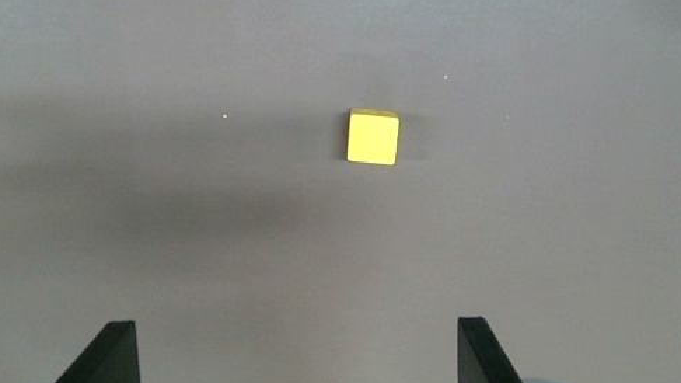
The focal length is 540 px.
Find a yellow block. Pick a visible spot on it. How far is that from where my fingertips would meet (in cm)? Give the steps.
Where the fingertips would meet: at (298, 328), depth ≈ 16.4 cm
Yellow block: at (373, 129), depth ≈ 56.1 cm
Forward = object depth - fingertip depth = 56.1 - 16.4 = 39.7 cm
Right of the fingertips ≈ 5.1 cm
Down from the fingertips ≈ -6.1 cm
Total distance = sqrt(forward^2 + right^2 + down^2) = sqrt(39.7^2 + 5.1^2 + (-6.1)^2) = 40.5 cm
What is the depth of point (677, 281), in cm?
62.4
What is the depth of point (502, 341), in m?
0.647
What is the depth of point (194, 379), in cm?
67.2
